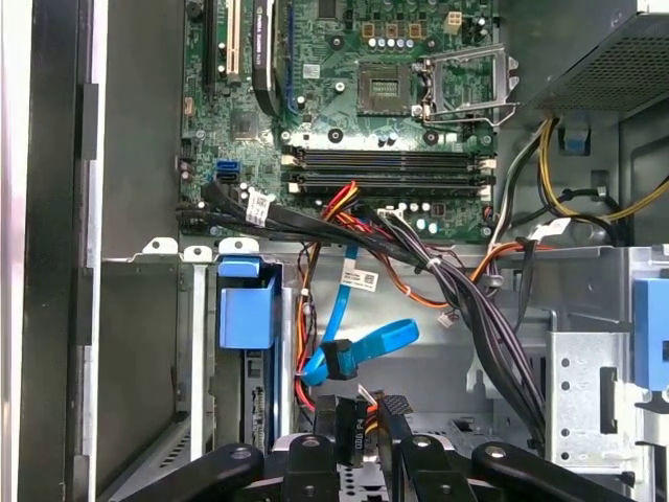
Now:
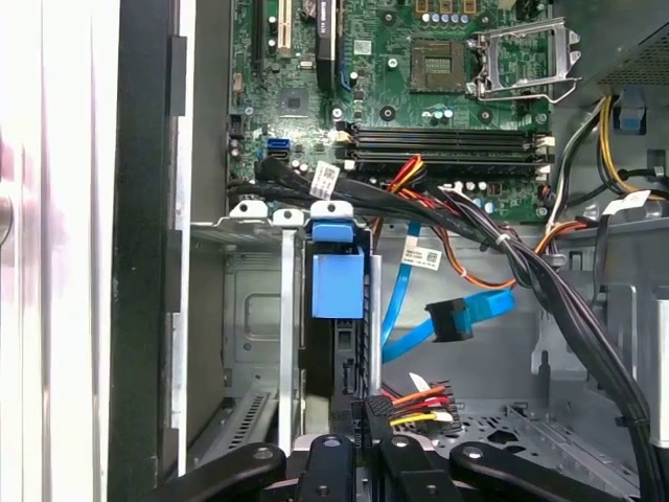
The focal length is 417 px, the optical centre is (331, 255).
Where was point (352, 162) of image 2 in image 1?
[296, 186]
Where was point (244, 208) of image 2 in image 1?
[156, 245]
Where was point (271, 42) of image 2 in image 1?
[220, 67]
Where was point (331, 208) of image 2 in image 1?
[239, 245]
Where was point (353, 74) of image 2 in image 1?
[300, 99]
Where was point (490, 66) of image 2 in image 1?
[435, 89]
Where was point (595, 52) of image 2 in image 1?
[532, 78]
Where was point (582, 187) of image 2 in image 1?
[528, 206]
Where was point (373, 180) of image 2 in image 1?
[318, 202]
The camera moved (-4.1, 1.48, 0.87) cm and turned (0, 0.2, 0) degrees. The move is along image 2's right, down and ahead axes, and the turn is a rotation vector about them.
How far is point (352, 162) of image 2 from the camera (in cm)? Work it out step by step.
Match in image 1: (296, 186)
Lens distortion: small
With the camera's turn undone = (296, 186) rotated by (0, -0.2, 0) degrees = (295, 186)
Parallax in x = 295 - 352 = -57 px
Pixels from centre = 295 - 331 = -36 px
Depth = (focal length * move right - pixels from centre * move ahead) / parallax = (417 * (-4.1) - (-36) * 0.87) / (-57) = (-1709.7 - (-31.32)) / (-57) = -1678.38 / (-57) = 29.4 cm
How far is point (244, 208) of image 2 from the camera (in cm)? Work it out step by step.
Match in image 1: (156, 245)
Lens distortion: small
With the camera's turn undone = (156, 245) rotated by (0, -0.2, 0) degrees = (154, 245)
Parallax in x = 154 - 244 = -90 px
Pixels from centre = 154 - 331 = -177 px
Depth = (focal length * move right - pixels from centre * move ahead) / parallax = (417 * (-4.1) - (-177) * 0.87) / (-90) = (-1709.7 - (-153.99)) / (-90) = -1555.71 / (-90) = 17.3 cm
